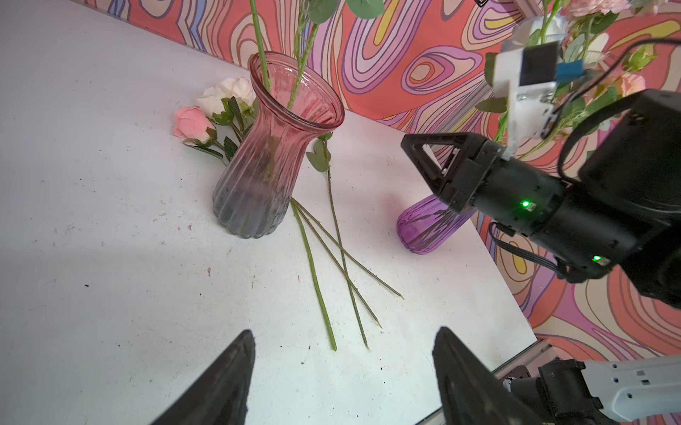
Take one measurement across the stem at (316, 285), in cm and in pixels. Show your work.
True size ≈ 22.8 cm
Edge pixels: (294, 205), (335, 350)
Apparent size = √((335 - 294)² + (350 - 205)²) = 151 px
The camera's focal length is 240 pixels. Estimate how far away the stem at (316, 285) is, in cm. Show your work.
Distance = focal length · true size / apparent size = 240 · 22.8 / 151 = 36.2 cm
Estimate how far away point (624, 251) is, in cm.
17.7
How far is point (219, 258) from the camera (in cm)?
31.9
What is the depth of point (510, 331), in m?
0.590
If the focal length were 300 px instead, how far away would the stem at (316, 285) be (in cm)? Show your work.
Distance = focal length · true size / apparent size = 300 · 22.8 / 151 = 45.3 cm
